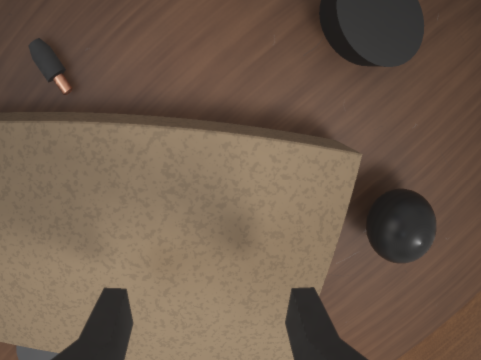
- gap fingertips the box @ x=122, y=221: 5.5 centimeters.
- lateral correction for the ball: Right.
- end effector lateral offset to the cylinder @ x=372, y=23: 7.5 centimeters to the right.
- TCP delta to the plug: 7.5 centimeters to the left, then 9.2 centimeters up, then 5.6 centimeters forward.
